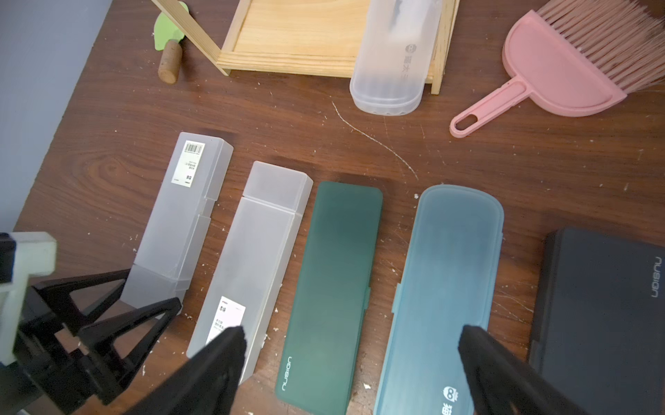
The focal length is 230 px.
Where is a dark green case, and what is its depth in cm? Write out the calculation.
Pixel: (317, 366)
Edge pixels: (296, 291), (367, 305)
Size in the image = sqrt((367 - 296)**2 + (305 - 291)**2) = 72 px
Real size ~ 7.1 cm
Distance = focal length * real size / size in the image = 230 * 7.1 / 72 = 22.7 cm
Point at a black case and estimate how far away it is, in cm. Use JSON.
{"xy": [596, 352], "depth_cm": 17.0}
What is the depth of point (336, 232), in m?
0.24
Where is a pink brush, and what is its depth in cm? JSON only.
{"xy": [585, 49], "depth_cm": 23.3}
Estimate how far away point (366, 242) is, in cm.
23.0
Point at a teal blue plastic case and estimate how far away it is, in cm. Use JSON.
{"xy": [444, 293], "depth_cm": 20.9}
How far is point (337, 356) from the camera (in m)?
0.21
